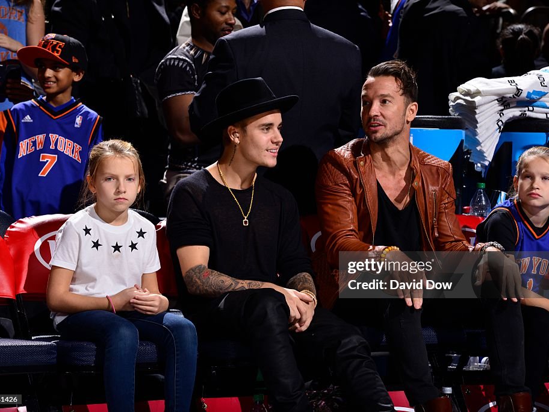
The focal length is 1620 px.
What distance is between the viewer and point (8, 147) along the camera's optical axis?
8.93m

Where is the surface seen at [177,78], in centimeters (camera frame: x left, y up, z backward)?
(55, 73, -919)

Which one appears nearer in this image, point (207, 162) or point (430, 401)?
point (430, 401)

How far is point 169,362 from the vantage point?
676 cm

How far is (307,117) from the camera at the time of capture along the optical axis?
335 inches

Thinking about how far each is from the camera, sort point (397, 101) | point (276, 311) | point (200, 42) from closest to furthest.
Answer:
point (276, 311)
point (397, 101)
point (200, 42)

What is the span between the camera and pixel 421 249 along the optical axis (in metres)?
8.14

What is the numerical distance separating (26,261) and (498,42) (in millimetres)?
6710

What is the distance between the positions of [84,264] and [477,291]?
6.22 feet

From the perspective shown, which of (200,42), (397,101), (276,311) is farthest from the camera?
(200,42)

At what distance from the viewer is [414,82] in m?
8.24

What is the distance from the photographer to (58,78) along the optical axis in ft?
29.6

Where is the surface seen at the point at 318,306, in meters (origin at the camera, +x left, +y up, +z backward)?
(-0.22, -0.49, -7.92)

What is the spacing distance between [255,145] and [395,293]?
97 cm

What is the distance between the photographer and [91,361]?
6.84 meters

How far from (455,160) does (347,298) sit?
2.66 m

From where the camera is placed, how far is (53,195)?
29.1 ft

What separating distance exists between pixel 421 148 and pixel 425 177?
1.85m

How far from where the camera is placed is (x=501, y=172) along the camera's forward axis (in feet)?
34.0

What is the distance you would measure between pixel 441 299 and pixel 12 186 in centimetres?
250

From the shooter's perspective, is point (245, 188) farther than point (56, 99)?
No

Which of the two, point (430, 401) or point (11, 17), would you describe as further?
point (11, 17)

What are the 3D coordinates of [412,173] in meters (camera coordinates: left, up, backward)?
(-0.70, 0.17, -8.16)
